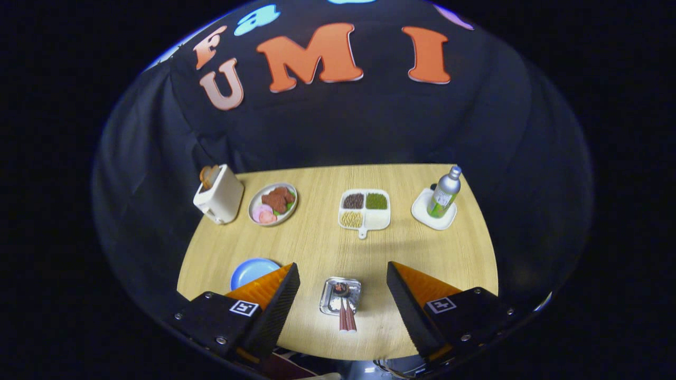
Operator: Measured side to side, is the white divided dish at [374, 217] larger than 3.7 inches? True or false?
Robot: true
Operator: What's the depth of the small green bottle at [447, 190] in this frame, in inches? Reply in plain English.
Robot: In camera coordinates, the small green bottle at [447, 190] has a depth of 13.4 inches.
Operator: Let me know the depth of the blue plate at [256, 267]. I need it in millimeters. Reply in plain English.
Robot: The estimated depth of the blue plate at [256, 267] from the camera is 418 millimeters.
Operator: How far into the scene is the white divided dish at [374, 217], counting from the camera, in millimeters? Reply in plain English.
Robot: The white divided dish at [374, 217] lies at roughly 474 millimeters from the camera.
